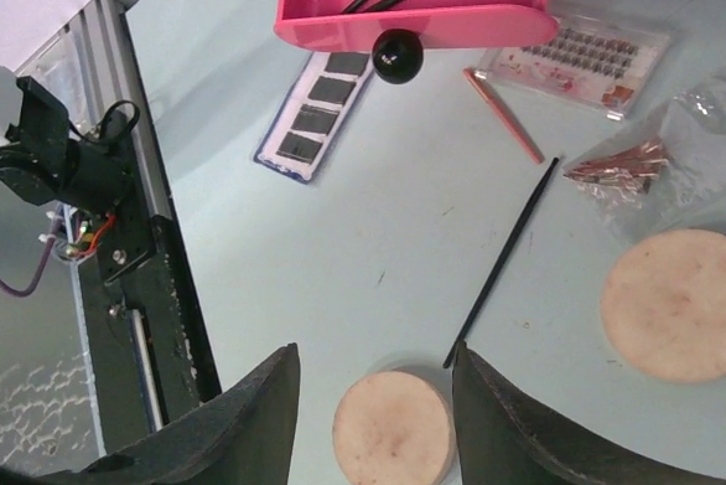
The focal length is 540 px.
Teleop check — nudging the hand 0.17 m forward, would it still be short of the palette at pixel (330, 83)? Answer: Yep
Estimate how far the palette at pixel (330, 83) sits to the left or right of the gripper tips. In meters, please. Leave out the unit. Use signs: + is right. Answer: -0.042
